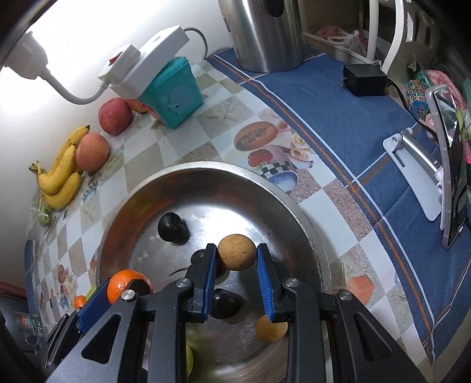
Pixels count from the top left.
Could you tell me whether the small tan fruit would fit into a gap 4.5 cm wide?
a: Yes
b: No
a
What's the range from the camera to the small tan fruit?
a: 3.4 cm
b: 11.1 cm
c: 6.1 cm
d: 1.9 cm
b
